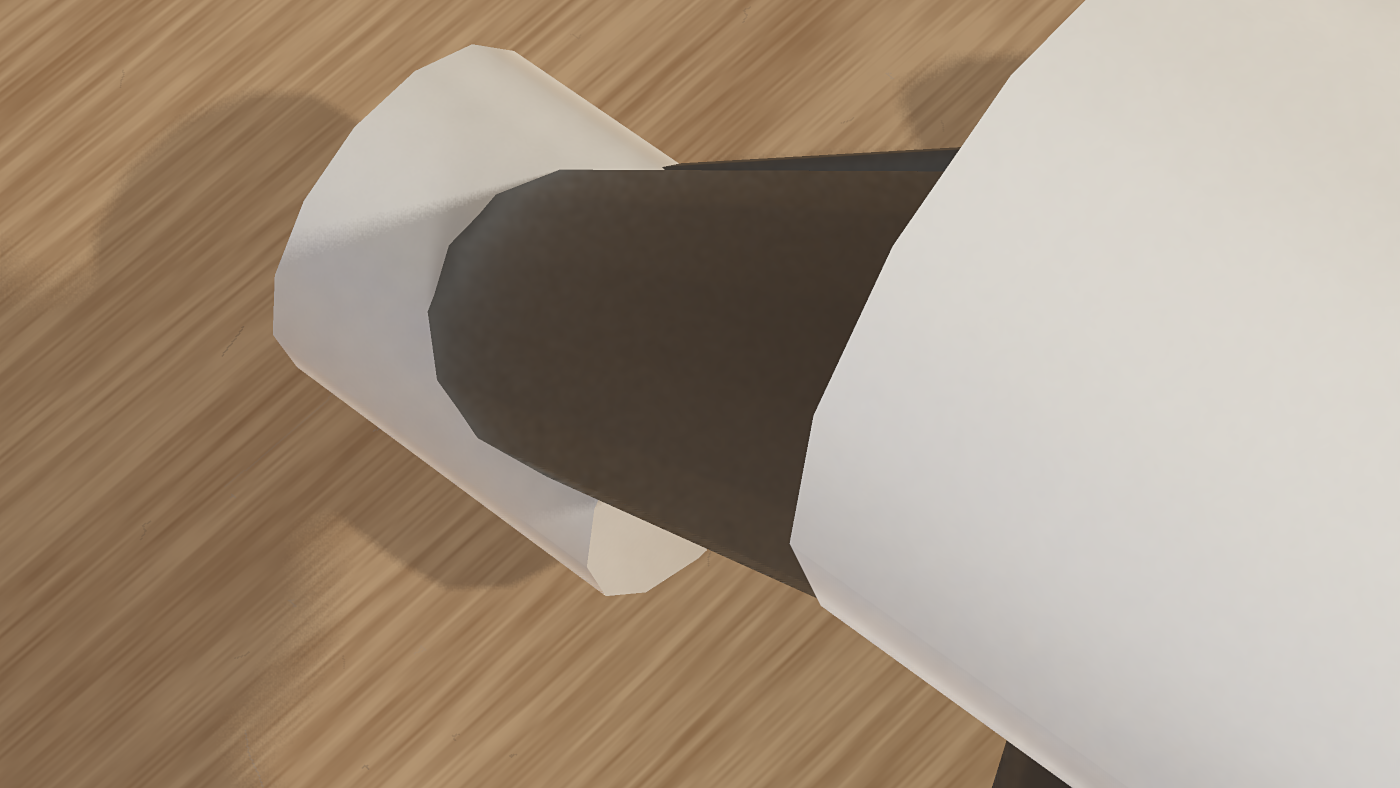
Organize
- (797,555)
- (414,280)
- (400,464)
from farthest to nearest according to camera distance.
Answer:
1. (400,464)
2. (414,280)
3. (797,555)

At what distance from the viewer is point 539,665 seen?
2.285 feet

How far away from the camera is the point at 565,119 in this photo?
0.628m

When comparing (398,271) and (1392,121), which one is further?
(398,271)

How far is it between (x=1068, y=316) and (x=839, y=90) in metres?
0.499

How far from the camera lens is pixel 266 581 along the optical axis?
0.708m

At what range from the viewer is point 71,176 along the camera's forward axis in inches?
29.76

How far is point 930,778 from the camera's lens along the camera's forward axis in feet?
2.238

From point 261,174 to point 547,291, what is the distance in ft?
0.806

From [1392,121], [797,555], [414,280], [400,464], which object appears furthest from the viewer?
[400,464]

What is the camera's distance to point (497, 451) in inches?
24.15

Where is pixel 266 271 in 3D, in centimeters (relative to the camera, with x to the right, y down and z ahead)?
(-8.0, -2.3, 74.3)

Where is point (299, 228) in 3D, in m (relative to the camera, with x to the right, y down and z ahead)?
(-0.062, -0.026, 0.624)

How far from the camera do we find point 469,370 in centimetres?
57.9

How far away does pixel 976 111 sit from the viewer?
2.481 feet

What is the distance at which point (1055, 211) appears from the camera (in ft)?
0.872

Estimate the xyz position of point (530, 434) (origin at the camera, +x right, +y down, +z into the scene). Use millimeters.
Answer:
(-23, 5, 545)

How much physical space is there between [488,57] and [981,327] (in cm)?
37.6

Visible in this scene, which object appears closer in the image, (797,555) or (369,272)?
(797,555)

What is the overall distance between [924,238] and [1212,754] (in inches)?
1.54

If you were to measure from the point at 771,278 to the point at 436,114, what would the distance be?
0.753 feet

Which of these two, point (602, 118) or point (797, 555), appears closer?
point (797, 555)

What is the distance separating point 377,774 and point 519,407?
0.164 meters
